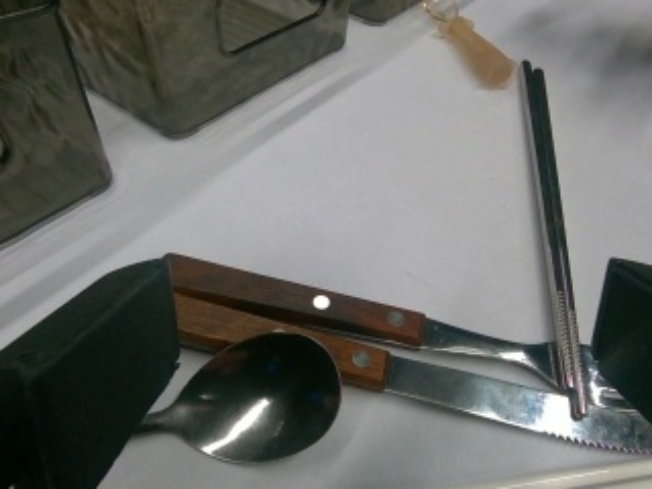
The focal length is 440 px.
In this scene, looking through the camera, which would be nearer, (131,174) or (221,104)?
(131,174)

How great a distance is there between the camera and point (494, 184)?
22.0 cm

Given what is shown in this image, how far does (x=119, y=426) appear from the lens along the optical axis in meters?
0.071

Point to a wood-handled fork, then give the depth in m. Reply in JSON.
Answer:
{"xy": [300, 300], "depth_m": 0.156}

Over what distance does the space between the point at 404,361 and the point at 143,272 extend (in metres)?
0.096

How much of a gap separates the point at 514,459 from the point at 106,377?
0.123 metres

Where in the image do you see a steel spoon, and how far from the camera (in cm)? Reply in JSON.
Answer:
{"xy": [259, 398], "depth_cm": 13.1}

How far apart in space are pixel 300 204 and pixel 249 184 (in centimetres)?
2.6

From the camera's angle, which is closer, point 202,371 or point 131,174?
point 202,371

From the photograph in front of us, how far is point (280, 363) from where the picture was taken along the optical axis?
13.4cm

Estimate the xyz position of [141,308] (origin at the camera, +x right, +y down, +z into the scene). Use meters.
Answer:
(-0.031, 0.011, 0.077)

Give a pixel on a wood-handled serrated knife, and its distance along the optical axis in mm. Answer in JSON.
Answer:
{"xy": [524, 406], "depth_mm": 142}

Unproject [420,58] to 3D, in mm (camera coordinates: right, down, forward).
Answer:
(66, -129, 301)

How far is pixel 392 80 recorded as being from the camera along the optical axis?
27.7 cm

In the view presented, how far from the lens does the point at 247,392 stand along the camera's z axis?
132 mm

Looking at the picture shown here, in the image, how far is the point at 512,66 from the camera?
0.930 ft

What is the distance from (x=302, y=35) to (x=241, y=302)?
0.174 m

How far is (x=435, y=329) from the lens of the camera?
0.157m

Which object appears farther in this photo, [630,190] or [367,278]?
[630,190]

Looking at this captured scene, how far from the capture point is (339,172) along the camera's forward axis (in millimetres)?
216
